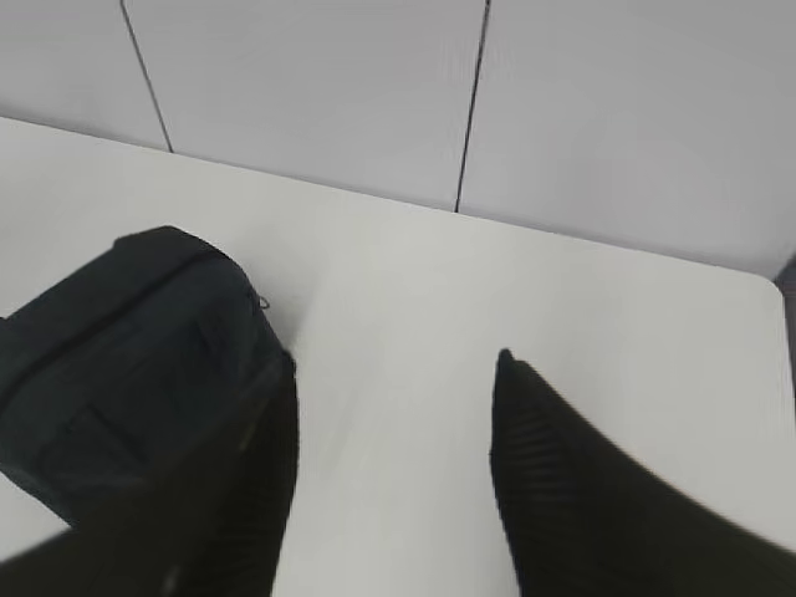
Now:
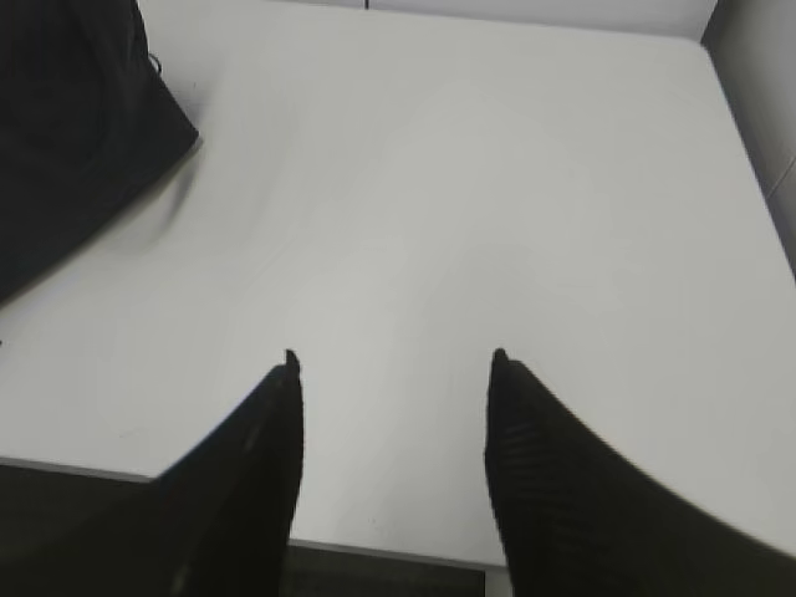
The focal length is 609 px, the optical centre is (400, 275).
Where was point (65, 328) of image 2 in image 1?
hidden
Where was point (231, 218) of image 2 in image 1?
[312, 455]
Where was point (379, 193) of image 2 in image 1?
[442, 440]
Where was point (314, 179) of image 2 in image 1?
[386, 417]
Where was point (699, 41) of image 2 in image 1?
[772, 280]
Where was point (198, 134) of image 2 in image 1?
[293, 361]
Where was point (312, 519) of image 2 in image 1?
out of view
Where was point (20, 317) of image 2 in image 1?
hidden
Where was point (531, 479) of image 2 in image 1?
on the gripper
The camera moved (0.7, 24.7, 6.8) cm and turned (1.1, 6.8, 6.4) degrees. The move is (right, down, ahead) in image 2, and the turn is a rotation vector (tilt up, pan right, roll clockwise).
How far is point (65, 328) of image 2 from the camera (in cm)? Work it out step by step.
Same point in image 1: hidden, so can't triangulate
Estimated depth ≈ 43.8 cm
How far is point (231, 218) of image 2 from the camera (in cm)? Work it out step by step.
Same point in image 1: (312, 455)
Lens distortion: small
Without the rotation = (312, 455) rotated by (-1.1, -6.8, -6.4) degrees = (258, 485)
Shift in y = 485 − 218 = 267 px
Pixels from centre = 485 − 275 = 210 px
Depth = (focal length × move down − pixels from centre × move ahead) ÷ shift = (609 × 24.7 − 210 × 6.8) ÷ 267 = (15042.3 − 1428) ÷ 267 = 13614.3 ÷ 267 = 51.0 cm
